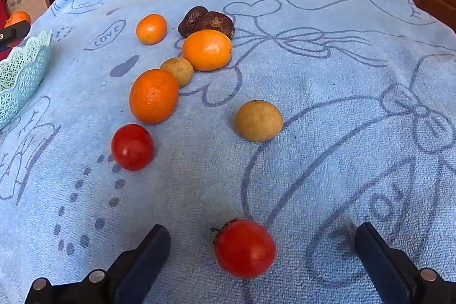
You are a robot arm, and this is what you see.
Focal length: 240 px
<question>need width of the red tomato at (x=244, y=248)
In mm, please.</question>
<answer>27 mm</answer>
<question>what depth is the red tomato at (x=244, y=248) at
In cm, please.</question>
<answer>9.5 cm</answer>
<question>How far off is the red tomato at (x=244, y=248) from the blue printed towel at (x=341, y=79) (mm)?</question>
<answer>154 mm</answer>
